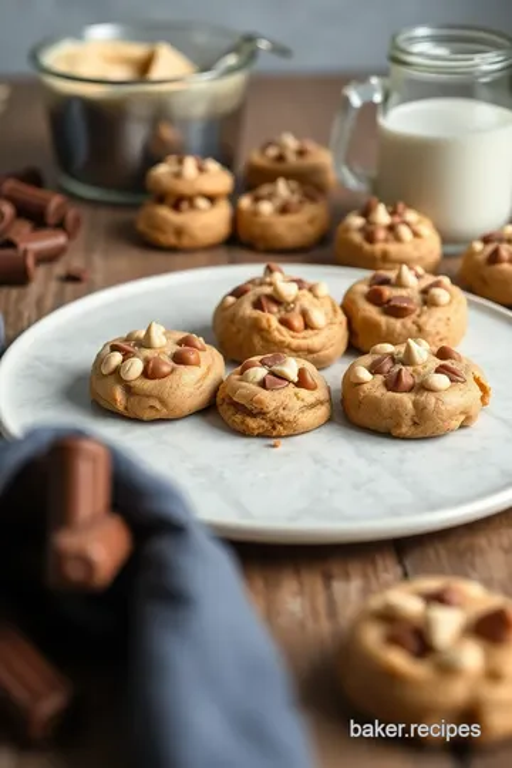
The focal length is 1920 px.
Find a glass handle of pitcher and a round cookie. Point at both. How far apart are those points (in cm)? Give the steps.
Glass handle of pitcher: at (347, 128), depth ≈ 113.0 cm
Round cookie: at (413, 390), depth ≈ 87.0 cm
Difference in the image plane ≈ 15.4 cm
Depth difference = 113.0 - 87.0 = 26.0 cm
Total distance = √(difference in the image plane² + depth difference²) = √(15.4² + 26.0²) = 30.2 cm
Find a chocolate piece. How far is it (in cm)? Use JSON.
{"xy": [91, 552], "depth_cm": 67.9}
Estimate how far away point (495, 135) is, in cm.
108.0
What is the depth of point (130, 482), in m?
0.715
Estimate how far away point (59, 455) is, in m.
0.690
